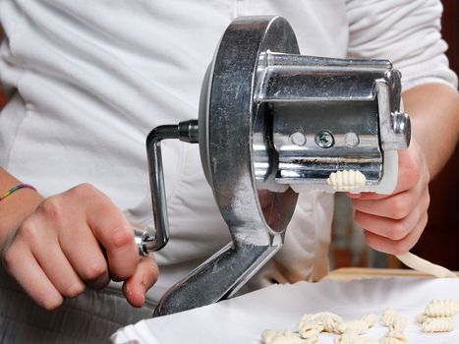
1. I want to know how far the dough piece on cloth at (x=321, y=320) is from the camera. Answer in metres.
0.888 m
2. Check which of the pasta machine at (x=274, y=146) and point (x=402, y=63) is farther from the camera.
point (x=402, y=63)
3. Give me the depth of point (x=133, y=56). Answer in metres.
1.054 m
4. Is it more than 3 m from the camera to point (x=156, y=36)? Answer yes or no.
no
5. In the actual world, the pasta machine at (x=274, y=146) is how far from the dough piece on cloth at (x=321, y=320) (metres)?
0.136 m
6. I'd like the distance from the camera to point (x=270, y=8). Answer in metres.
1.066 m
